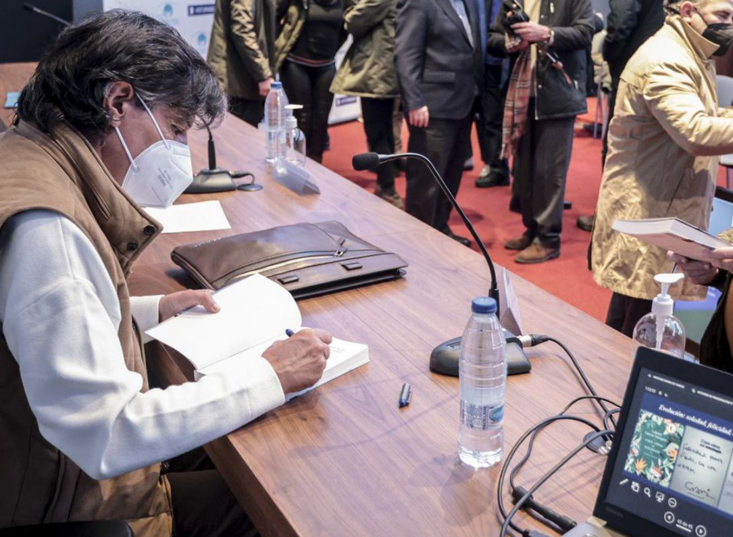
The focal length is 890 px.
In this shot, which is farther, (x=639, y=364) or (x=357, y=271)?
(x=357, y=271)

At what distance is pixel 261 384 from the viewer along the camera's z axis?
1.45m

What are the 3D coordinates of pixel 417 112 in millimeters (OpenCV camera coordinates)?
(244, -741, 4196)

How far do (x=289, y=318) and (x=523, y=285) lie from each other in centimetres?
61

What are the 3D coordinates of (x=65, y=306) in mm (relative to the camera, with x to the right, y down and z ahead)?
(-419, 52, 1246)

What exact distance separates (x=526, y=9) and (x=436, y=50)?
0.59 meters

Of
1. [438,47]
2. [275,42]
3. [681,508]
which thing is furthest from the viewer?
[275,42]

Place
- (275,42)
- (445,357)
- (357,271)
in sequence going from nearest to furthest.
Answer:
(445,357)
(357,271)
(275,42)

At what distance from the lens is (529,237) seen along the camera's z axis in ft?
15.3

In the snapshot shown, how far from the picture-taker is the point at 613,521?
3.78 ft

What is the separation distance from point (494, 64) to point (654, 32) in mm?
950

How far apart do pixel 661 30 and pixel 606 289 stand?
168 centimetres

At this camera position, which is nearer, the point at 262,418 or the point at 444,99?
the point at 262,418

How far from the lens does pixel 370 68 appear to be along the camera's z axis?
4.95 meters

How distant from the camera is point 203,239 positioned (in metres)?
2.36

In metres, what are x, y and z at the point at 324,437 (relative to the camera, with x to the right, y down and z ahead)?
(-0.07, 0.27, 1.45)

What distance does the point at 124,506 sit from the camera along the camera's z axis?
145 cm

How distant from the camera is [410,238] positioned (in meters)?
2.40

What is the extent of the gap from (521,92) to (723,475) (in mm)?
3455

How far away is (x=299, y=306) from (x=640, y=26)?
143 inches

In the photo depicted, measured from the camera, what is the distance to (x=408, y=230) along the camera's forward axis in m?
2.47

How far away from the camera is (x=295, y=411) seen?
1.53 meters

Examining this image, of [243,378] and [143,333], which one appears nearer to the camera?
[243,378]
